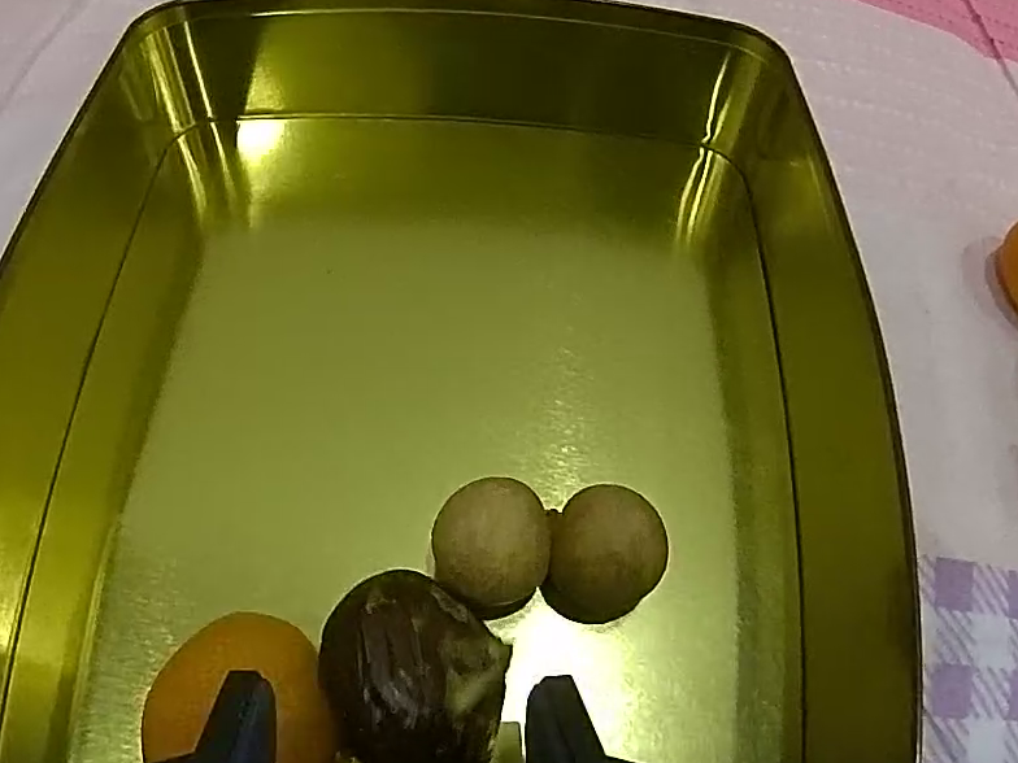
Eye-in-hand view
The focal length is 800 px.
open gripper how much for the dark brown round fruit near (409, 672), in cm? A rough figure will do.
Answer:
around 4 cm
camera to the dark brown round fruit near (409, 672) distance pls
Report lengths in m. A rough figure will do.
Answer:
around 0.13 m
